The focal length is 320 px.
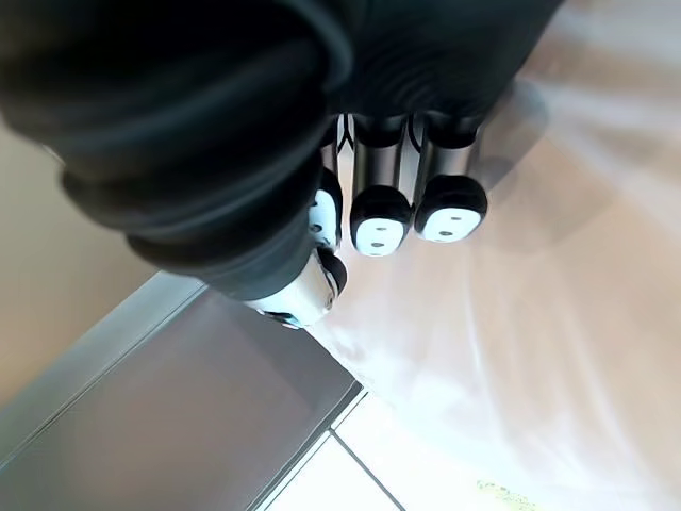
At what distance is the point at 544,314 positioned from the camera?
150 millimetres

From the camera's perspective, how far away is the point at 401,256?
7.67 inches

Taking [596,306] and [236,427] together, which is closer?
[596,306]

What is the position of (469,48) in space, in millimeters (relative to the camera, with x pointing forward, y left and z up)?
(68, -29, 47)

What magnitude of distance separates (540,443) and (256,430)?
1127 mm

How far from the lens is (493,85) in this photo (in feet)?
0.264

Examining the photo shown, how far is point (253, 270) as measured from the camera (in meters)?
0.073

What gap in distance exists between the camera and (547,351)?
0.155 m

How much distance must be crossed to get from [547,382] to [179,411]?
1260 mm

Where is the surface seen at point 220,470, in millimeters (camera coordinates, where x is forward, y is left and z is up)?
(1085, 375, -683)

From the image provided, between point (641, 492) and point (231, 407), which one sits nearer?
point (641, 492)

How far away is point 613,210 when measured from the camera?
12.0 cm

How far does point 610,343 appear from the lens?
5.24 inches

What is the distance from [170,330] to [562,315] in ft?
4.364

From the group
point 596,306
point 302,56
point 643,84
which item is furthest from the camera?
point 596,306

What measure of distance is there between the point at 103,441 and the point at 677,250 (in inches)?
58.01

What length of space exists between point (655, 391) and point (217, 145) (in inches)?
6.96

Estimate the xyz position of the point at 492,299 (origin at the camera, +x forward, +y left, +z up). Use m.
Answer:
(0.166, -0.083, -0.016)

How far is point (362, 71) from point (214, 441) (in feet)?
4.231

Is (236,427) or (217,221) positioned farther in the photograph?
(236,427)

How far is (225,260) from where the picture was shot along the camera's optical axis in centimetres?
6.6

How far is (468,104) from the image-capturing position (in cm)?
8.5

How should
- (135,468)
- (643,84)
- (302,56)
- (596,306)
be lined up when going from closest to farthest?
(302,56)
(643,84)
(596,306)
(135,468)
